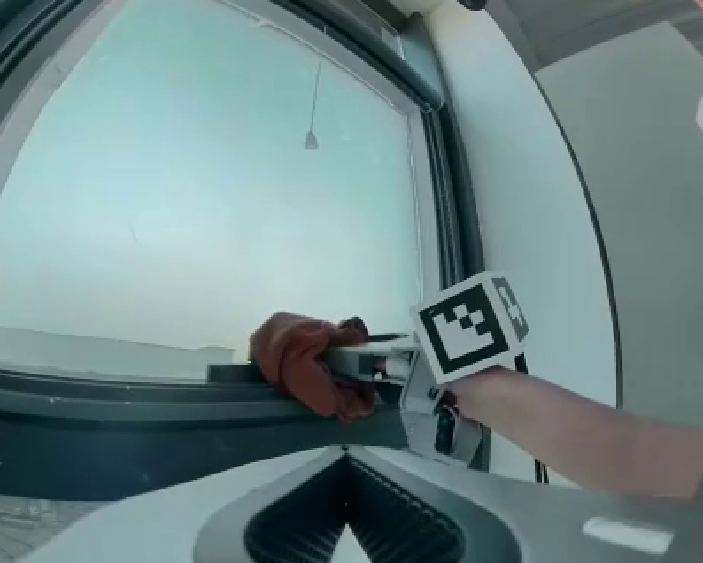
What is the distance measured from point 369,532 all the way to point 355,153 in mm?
622

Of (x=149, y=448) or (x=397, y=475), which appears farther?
(x=149, y=448)

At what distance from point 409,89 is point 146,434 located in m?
0.958

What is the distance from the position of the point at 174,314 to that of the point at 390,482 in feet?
0.973

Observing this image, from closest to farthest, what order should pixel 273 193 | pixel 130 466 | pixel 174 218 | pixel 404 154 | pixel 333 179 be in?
pixel 130 466
pixel 174 218
pixel 273 193
pixel 333 179
pixel 404 154

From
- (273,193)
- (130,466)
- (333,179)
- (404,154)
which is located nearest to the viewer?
(130,466)

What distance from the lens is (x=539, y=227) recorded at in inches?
21.63

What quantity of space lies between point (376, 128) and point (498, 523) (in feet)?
2.508

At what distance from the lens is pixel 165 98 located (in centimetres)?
32.2

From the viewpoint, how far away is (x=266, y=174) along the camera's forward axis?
16.05 inches

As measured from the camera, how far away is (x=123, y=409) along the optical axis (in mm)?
164

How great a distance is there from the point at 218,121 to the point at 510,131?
714mm

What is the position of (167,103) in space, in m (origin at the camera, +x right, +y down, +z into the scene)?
(-0.267, -0.277, 0.322)

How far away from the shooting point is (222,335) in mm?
300

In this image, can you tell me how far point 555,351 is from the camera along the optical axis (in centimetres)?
46.1

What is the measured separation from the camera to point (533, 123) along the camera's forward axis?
0.607m

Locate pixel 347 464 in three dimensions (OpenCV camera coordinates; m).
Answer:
(-0.001, 0.069, 0.087)

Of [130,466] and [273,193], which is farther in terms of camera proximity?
[273,193]

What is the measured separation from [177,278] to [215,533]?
11.98 inches

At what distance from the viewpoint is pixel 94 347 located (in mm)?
205

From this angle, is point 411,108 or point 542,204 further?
point 411,108

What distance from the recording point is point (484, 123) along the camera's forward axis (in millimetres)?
715

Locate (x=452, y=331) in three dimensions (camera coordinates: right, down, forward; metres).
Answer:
(0.072, 0.035, 0.182)
